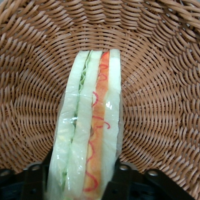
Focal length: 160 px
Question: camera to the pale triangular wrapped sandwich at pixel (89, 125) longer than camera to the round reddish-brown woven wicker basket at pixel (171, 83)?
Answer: no

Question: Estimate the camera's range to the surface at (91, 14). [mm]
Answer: 178

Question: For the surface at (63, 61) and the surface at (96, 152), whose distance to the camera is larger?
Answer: surface at (63, 61)

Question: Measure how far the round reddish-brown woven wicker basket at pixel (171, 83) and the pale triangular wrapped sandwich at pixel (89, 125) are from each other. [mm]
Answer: 127

